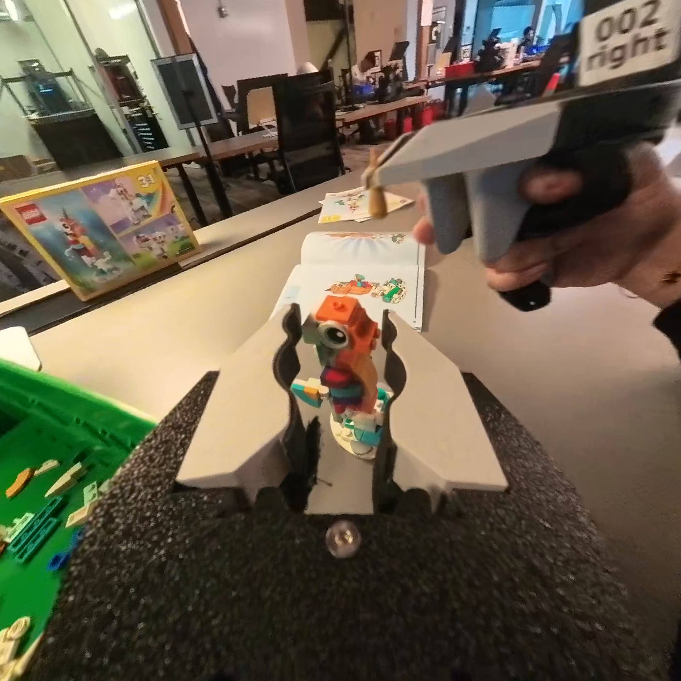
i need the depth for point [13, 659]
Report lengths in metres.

0.145 m

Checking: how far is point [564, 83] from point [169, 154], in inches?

149.9 in

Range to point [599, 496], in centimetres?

16.7 cm

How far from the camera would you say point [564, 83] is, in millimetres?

2892 mm

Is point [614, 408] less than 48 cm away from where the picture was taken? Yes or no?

Yes

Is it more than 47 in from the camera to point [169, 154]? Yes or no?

Yes

